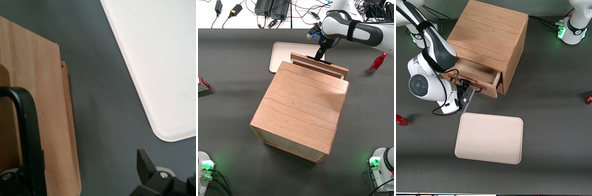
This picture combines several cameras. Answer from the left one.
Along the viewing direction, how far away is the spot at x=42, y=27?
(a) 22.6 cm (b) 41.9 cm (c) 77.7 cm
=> b
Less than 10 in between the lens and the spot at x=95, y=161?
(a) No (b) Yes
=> a
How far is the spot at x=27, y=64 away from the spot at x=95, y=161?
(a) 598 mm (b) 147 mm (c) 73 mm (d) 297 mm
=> d
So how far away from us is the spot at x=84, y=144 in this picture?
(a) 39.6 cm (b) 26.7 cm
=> a
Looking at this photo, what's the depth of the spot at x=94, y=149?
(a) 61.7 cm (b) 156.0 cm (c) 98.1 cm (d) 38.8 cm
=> d
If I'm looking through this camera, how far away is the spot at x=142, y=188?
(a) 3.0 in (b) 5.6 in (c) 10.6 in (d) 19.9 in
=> a
